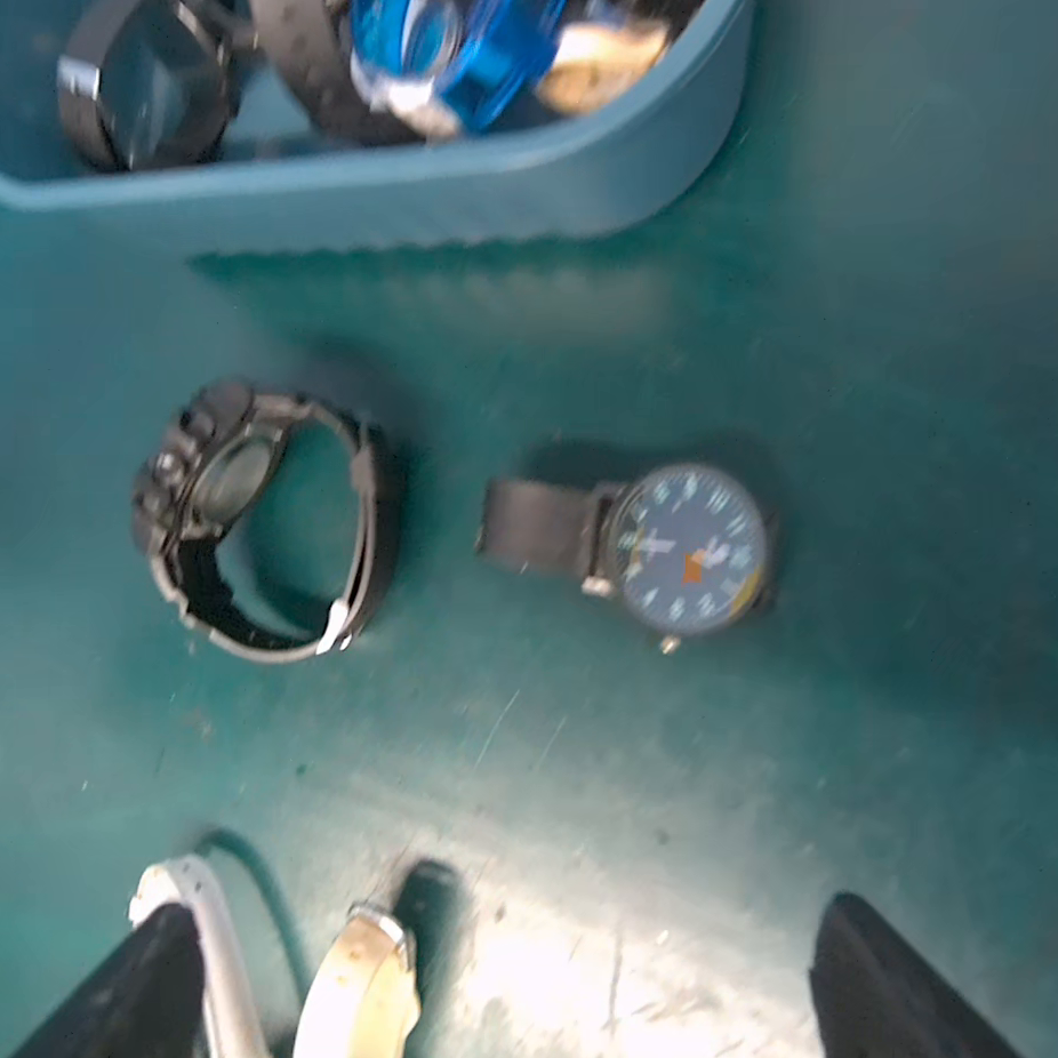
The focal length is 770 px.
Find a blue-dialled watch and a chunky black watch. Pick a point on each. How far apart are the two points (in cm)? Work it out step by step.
Blue-dialled watch: at (687, 547), depth ≈ 18.9 cm
Chunky black watch: at (270, 521), depth ≈ 25.6 cm
Gap across the image ≈ 12.1 cm
Depth gap = 25.6 − 18.9 = 6.7 cm
Distance = √(gap across the image² + depth gap²) = √(12.1² + 6.7²) = 13.8 cm
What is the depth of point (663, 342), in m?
0.214
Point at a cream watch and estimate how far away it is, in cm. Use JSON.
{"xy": [347, 1047], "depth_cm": 18.6}
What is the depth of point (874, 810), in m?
0.180
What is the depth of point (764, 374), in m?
0.202
